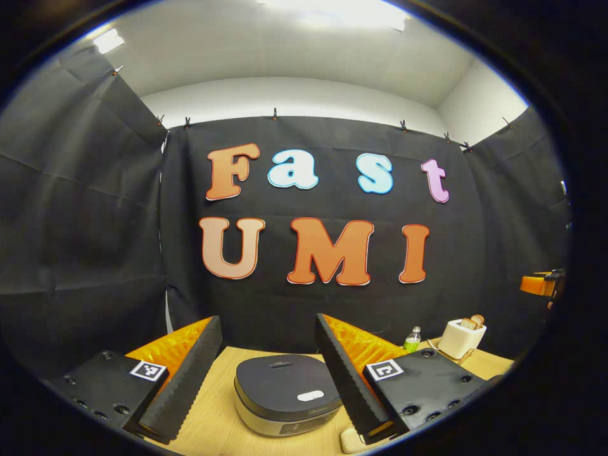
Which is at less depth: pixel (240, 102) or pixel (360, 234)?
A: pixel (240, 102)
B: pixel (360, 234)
B
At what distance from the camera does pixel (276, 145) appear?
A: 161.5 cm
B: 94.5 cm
B
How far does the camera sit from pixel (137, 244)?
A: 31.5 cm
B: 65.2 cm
B
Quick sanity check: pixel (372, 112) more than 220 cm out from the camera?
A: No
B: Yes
A
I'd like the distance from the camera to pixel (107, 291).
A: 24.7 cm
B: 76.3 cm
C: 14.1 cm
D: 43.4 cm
D
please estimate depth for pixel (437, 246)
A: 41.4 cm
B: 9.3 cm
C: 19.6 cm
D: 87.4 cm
D
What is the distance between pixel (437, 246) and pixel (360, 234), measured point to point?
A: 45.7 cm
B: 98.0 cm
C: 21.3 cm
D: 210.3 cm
A
